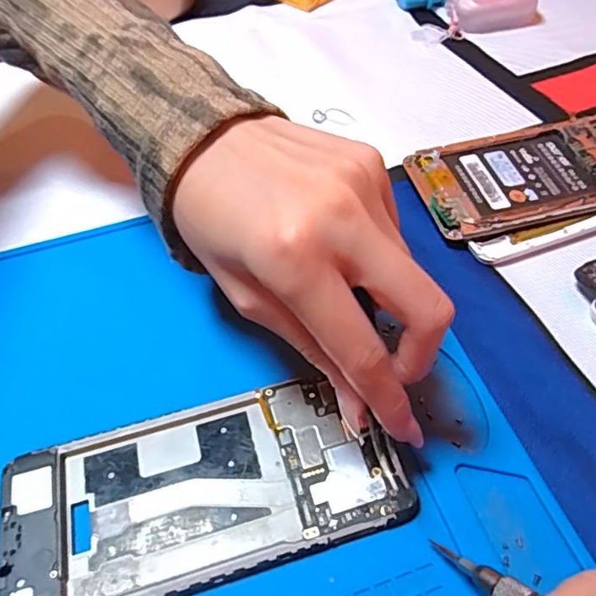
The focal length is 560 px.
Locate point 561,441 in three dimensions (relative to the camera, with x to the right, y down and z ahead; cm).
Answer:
(10.6, 5.8, 21.8)

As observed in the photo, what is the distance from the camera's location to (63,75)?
0.240 m

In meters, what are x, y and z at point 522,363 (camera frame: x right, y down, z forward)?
(0.100, 0.029, 0.244)

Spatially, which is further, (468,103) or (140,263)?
(468,103)

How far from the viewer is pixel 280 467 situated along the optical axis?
0.218 m

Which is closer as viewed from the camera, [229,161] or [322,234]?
[322,234]

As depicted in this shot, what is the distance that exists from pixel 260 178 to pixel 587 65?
1.125 feet

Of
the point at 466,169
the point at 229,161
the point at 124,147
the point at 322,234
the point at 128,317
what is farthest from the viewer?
the point at 466,169

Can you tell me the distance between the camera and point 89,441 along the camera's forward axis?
0.230m

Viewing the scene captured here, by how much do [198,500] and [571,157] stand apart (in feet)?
0.890

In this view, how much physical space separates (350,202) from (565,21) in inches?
15.55

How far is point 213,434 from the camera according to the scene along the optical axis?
0.753 ft

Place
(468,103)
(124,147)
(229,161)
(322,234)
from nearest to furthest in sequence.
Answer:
(322,234)
(229,161)
(124,147)
(468,103)

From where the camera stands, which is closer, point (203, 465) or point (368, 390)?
point (368, 390)

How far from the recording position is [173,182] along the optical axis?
20.0 centimetres

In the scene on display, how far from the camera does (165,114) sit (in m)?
0.203

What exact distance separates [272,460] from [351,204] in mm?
109

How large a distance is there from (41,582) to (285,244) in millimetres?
146

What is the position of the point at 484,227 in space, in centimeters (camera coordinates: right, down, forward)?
(9.6, -3.6, 28.6)

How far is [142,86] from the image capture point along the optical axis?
21.2cm

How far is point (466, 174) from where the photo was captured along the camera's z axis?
1.031 feet

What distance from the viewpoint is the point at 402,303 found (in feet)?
0.561

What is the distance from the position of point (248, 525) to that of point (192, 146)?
0.449ft
